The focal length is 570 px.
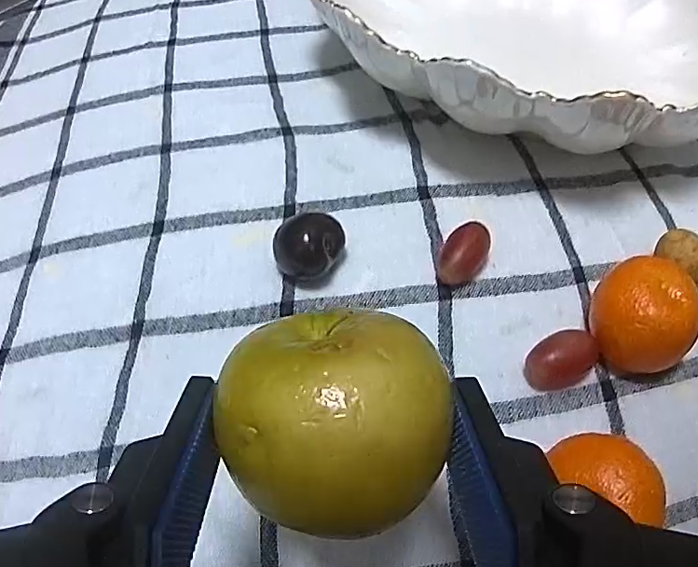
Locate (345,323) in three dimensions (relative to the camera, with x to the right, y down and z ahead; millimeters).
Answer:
(-1, 8, 108)

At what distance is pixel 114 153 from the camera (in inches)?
11.05

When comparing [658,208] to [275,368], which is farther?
[658,208]

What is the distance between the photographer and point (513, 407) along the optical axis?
0.20m

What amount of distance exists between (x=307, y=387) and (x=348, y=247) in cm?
15.5

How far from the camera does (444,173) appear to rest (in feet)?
0.89

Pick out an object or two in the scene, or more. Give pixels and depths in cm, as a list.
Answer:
- green apple [335,423]: 9.3 cm

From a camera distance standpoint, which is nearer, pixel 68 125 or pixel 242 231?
pixel 242 231

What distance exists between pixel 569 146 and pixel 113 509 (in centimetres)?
24.1

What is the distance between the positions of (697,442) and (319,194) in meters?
0.20

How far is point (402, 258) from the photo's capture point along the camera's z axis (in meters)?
0.24

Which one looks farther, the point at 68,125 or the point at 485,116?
the point at 68,125

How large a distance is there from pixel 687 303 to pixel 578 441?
0.07 metres

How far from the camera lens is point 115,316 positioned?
0.736 ft

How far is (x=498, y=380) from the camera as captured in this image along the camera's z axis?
20.9 centimetres

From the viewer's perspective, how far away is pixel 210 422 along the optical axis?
10.3 centimetres

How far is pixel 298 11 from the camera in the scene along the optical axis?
14.28 inches

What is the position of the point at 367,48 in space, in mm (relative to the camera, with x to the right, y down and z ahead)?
(9, -105, 243)
